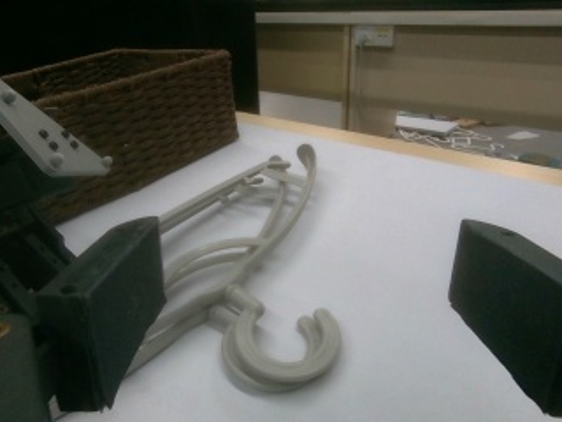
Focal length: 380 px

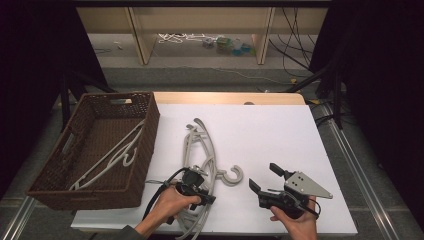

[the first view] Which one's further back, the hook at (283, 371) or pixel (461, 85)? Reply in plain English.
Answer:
It would be pixel (461, 85).
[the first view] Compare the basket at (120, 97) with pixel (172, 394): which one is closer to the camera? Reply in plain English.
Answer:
Pixel (172, 394), by the look of it.
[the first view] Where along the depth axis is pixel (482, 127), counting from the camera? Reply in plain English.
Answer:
Pixel (482, 127) sits about 92.1 inches away.
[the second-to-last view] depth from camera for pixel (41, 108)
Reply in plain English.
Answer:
Estimated at 13.5 inches.
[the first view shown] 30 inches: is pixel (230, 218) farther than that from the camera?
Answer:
no
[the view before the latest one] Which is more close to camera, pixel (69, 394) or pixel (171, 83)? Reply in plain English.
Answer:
Pixel (69, 394) is nearer the lens.
